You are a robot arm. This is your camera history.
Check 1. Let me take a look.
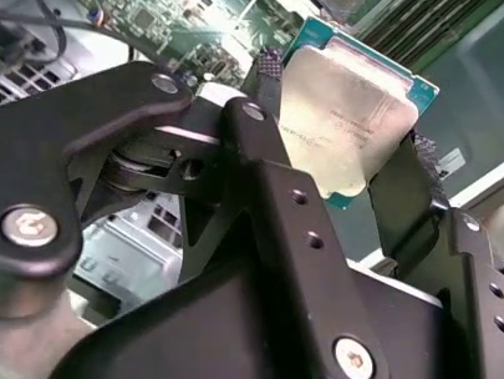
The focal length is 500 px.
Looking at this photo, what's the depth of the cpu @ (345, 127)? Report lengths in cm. 14.5 centimetres.
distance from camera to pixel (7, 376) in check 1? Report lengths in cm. 6.0 centimetres.
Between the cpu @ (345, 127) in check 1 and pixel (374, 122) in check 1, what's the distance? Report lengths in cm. 0.9 centimetres.
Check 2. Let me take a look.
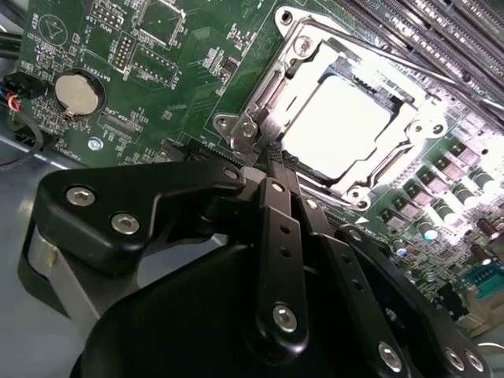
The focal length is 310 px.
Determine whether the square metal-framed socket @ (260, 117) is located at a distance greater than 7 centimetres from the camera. Yes.
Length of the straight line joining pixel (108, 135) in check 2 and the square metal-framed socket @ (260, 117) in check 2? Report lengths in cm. 8.1 centimetres.
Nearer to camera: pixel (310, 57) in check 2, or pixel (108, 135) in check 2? Pixel (310, 57) in check 2.
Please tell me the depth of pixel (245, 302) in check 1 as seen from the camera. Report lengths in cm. 7.3 centimetres.
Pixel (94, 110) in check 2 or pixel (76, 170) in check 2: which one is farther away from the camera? Pixel (94, 110) in check 2.
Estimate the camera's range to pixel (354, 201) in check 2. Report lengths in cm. 17.7 centimetres.
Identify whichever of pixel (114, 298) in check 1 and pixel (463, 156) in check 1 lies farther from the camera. Pixel (114, 298) in check 1.
